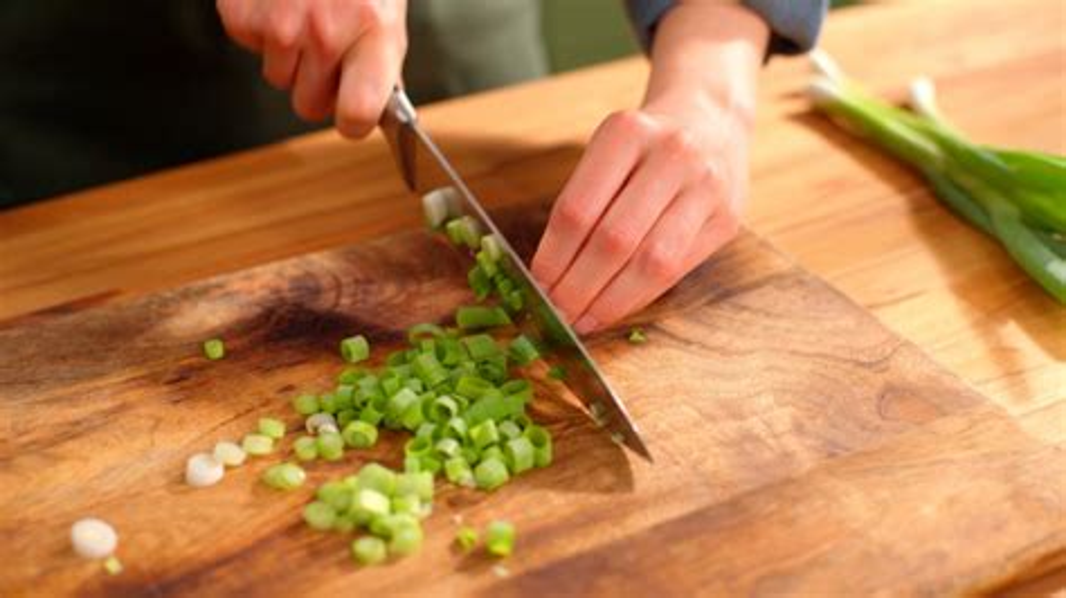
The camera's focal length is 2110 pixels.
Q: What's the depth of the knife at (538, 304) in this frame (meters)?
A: 0.897 meters
